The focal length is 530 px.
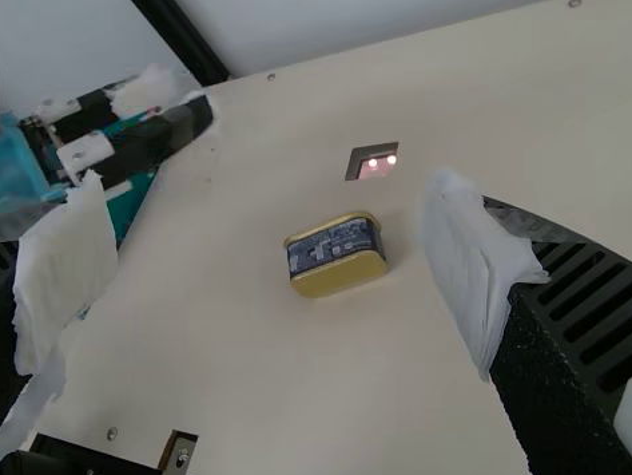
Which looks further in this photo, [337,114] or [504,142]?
[337,114]

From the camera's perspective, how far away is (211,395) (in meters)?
0.559

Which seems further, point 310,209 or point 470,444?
point 310,209

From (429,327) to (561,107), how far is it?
272mm

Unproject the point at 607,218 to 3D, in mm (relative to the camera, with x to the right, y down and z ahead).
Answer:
(254, -17, 464)

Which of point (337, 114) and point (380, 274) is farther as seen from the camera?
point (337, 114)

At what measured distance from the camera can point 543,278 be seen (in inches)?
3.27

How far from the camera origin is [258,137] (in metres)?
0.764

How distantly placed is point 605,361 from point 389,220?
50.6 centimetres

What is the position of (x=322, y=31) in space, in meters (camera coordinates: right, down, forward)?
(0.010, -0.318, 0.796)

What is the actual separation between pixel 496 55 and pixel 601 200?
243 millimetres

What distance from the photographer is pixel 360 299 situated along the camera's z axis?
53.8 cm

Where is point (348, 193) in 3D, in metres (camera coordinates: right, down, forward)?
(0.038, -0.053, 0.623)

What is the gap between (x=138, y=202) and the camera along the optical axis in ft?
2.670

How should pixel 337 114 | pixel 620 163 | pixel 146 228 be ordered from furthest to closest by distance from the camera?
1. pixel 146 228
2. pixel 337 114
3. pixel 620 163

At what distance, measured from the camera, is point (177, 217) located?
0.755m

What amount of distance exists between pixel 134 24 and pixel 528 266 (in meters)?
0.941

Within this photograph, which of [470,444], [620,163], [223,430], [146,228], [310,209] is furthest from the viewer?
[146,228]

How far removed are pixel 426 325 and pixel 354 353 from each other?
0.074 metres

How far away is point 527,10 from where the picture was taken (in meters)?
0.644

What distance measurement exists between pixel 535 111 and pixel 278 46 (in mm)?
445

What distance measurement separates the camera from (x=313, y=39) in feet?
2.670

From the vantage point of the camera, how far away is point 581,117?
52.8 centimetres
